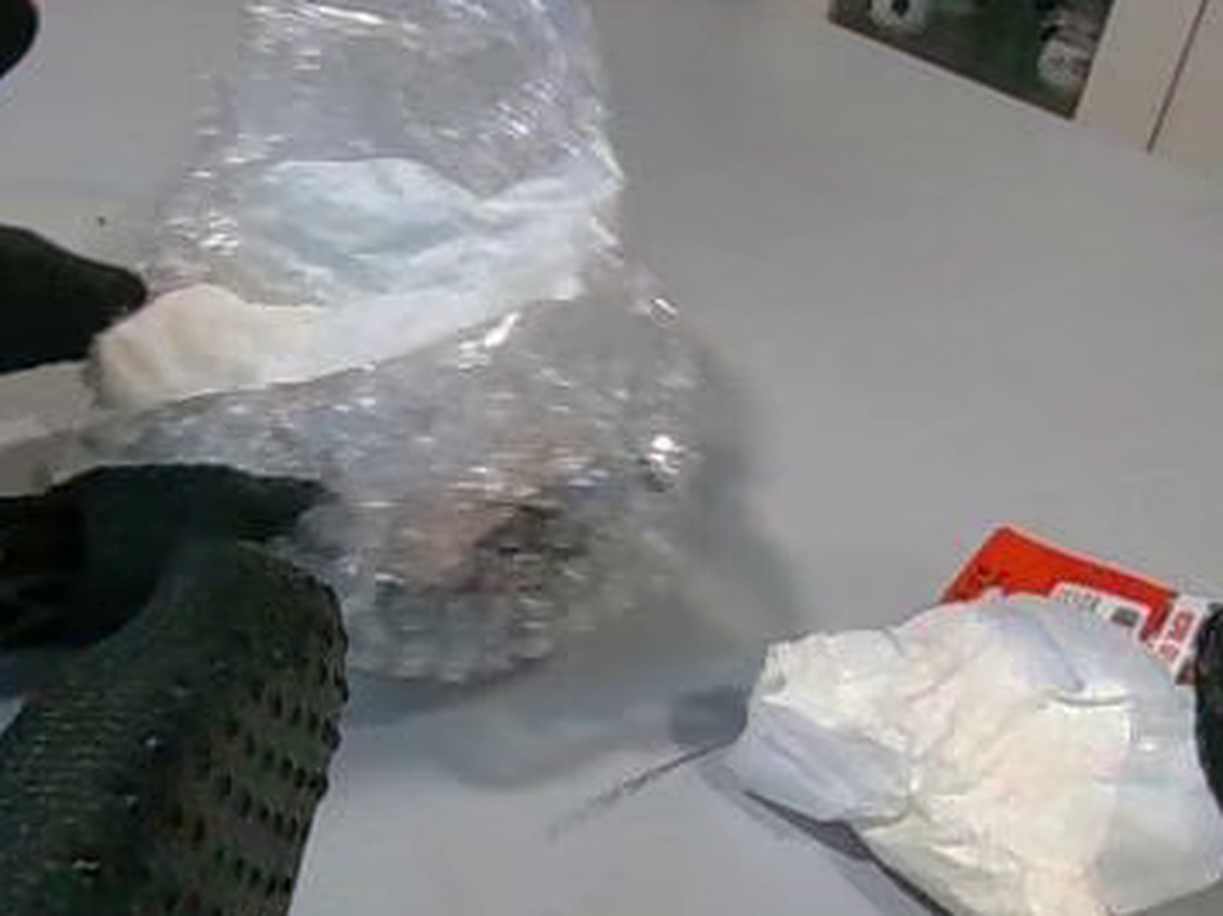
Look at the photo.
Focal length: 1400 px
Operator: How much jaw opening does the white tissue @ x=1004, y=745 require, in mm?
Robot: 66 millimetres.
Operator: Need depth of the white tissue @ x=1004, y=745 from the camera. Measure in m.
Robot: 0.202 metres.
